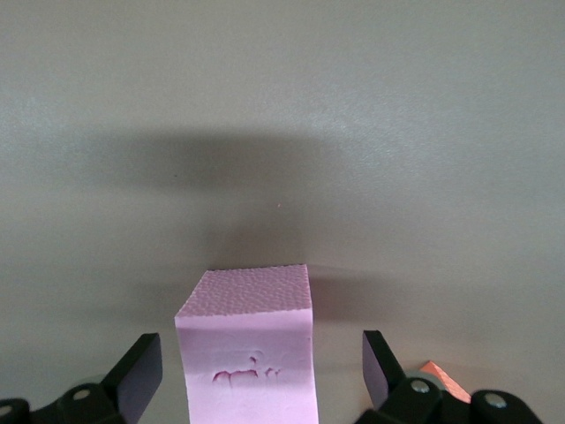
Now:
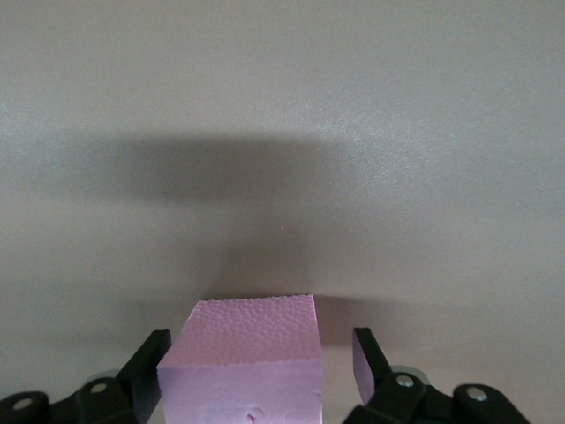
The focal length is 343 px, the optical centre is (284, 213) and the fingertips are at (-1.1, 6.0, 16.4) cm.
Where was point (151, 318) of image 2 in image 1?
[160, 291]
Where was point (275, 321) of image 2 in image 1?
[273, 284]
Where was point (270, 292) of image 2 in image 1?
[269, 263]
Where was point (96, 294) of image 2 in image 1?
[110, 272]
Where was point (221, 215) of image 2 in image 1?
[224, 196]
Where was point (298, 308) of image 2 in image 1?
[293, 274]
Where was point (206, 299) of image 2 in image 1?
[212, 269]
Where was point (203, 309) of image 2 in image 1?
[210, 277]
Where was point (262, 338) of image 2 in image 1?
[261, 296]
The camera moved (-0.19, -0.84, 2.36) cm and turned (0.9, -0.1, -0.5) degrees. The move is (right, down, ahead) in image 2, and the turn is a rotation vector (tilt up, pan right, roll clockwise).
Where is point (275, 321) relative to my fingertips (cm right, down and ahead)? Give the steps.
Match in image 1: (273, 284)
Lens distortion: small
With the camera's turn undone = (273, 284) rotated by (-0.9, 0.1, 0.5) degrees = (273, 290)
Shift in y = 290 - 321 = -31 px
Pixels from centre = 290 - 213 = 77 px
Depth = (focal length * move down - pixels from centre * move ahead) / shift = (343 * (-0.84) - 77 * 2.36) / (-31) = (-288.12 - 181.72) / (-31) = -469.84 / (-31) = 15.2 cm
Right of the camera = (x - centre x) * depth / focal length = (275 - 284) * 15.2 / 343 = -0.4 cm
Down from the camera = (y - centre y) * depth / focal length = (321 - 213) * 15.2 / 343 = 4.8 cm
From the fingertips = (right, down, depth) - fingertips = (-0.4, 4.8, 15.2) - (-1.1, 6.0, 16.4) = (0.7, -1.2, -1.2) cm
Between the fingers? maybe
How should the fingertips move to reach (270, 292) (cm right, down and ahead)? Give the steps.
Match in image 1: (269, 263)
Lens distortion: small
With the camera's turn undone = (269, 263) rotated by (-0.9, 0.1, 0.5) degrees = (269, 268)
Shift in y = 268 - 292 = -24 px
Pixels from centre = 268 - 213 = 55 px
Depth = (focal length * move down - pixels from centre * move ahead) / shift = (343 * (-0.84) - 55 * 2.36) / (-24) = (-288.12 - 129.8) / (-24) = -417.92 / (-24) = 17.4 cm
Right of the camera = (x - centre x) * depth / focal length = (270 - 284) * 17.4 / 343 = -0.7 cm
Down from the camera = (y - centre y) * depth / focal length = (292 - 213) * 17.4 / 343 = 4.0 cm
From the fingertips = (right, down, depth) - fingertips = (-0.7, 4.0, 17.4) - (-1.1, 6.0, 16.4) = (0.4, -2.0, 1.0) cm
Between the fingers? maybe
